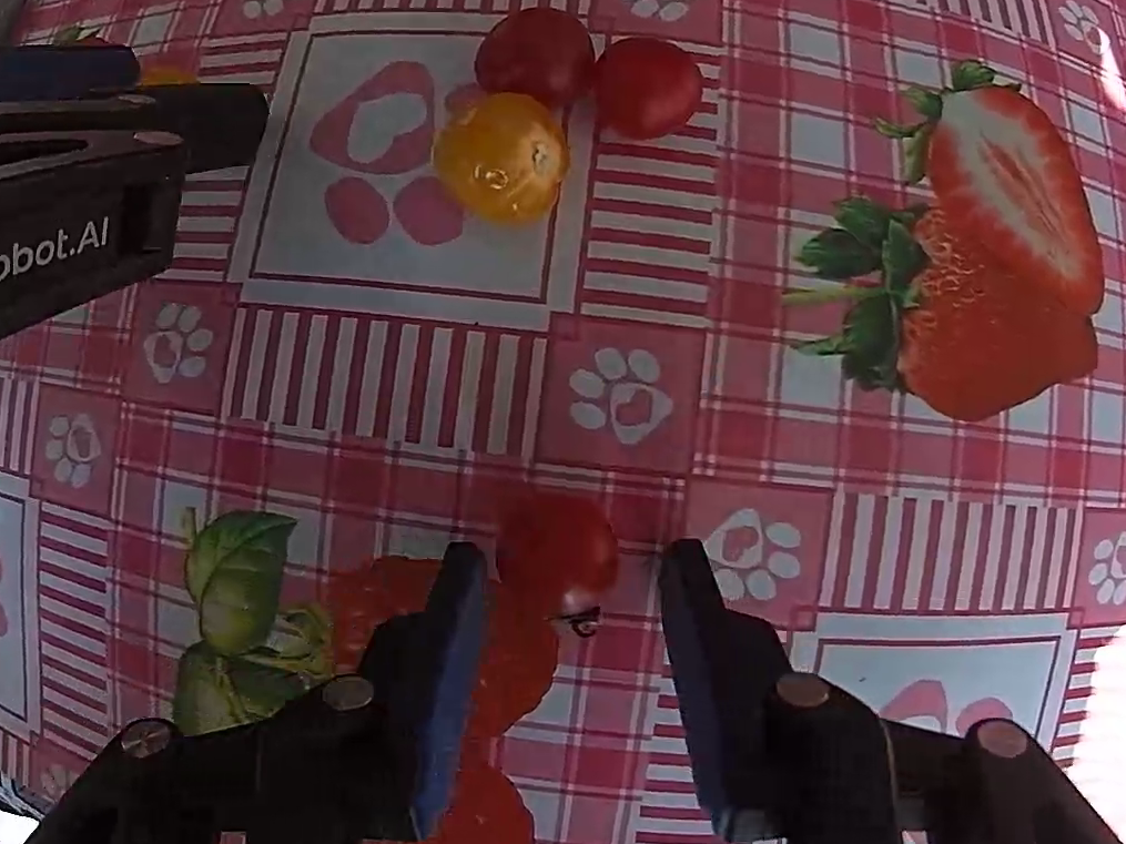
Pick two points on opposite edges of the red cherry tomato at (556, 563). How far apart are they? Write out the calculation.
Actual span ≈ 2.2 cm
Edges: (556, 491), (556, 616)
Apparent span = 616 − 491 = 125 px
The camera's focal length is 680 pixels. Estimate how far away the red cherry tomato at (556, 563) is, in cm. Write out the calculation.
Depth = focal length × actual span ÷ apparent span = 680 × 2.2 ÷ 125 = 12.0 cm
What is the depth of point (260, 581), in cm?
12.8
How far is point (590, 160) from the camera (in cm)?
13.5
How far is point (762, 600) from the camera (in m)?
0.125
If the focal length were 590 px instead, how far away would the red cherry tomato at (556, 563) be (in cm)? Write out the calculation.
Depth = focal length × actual span ÷ apparent span = 590 × 2.2 ÷ 125 = 10.4 cm
